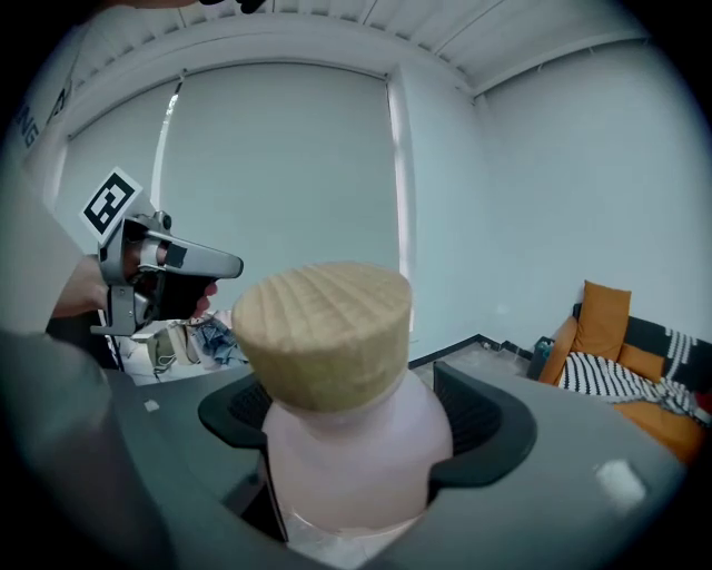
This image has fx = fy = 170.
What is the distance between the camera and the spot at (427, 302)? Answer in inches.
46.7
How far back from the lens is the spot at (506, 254)? Answer in inches.
50.1
Compare the spot at (485, 369) with the spot at (374, 130): which one is closer to the camera?
spot at (374, 130)
Work out how far the spot at (438, 170) is from the camera's viewpoint. Answer in inches.
40.6
Distance of the spot at (480, 174) from the lens? Answer in inches.
46.7
What's the depth of the spot at (439, 311) in this frame? Answer in inches.
49.3
In the actual world, the spot at (485, 369) is how far from the spot at (480, 174)? Answer in inches.
69.3
Please estimate how far the spot at (374, 130) lies from the spot at (438, 170). Answer in inches.
22.3
